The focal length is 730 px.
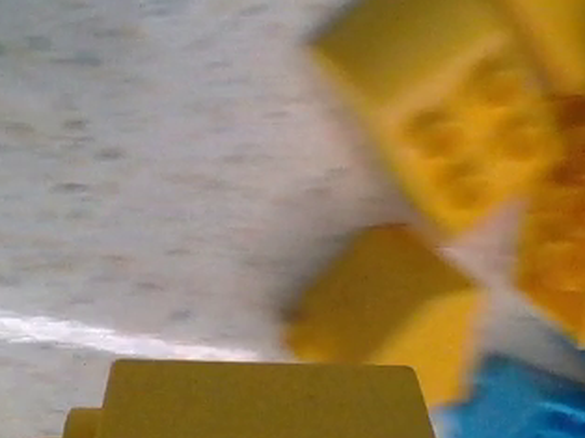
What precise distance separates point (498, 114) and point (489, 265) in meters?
0.061

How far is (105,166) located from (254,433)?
3.08 inches

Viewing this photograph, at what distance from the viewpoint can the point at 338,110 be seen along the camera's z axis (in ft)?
0.526

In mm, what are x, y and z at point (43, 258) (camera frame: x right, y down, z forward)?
(-51, 8, 146)

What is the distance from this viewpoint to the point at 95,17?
0.424 feet

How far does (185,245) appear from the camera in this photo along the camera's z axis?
0.159m

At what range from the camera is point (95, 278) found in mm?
153

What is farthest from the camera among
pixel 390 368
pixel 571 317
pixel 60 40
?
pixel 571 317

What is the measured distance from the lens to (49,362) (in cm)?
15.7

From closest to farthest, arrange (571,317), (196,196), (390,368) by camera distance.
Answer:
(390,368), (196,196), (571,317)

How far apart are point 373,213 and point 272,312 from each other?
34 millimetres

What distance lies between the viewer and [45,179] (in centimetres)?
13.9

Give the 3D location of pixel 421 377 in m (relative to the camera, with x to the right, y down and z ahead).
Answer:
(0.028, 0.035, 0.163)

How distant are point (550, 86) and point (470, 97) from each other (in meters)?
0.028

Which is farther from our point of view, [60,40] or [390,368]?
[60,40]

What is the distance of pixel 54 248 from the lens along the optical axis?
0.146 meters

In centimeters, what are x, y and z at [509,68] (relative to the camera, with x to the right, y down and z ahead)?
(4.3, -3.0, 14.9)

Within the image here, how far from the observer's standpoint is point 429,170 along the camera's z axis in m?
0.154

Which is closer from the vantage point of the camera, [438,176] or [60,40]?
[60,40]

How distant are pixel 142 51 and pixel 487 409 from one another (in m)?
0.145

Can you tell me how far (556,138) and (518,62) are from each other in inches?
1.15

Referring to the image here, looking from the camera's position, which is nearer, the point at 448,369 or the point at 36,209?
the point at 36,209

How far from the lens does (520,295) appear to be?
0.215 metres
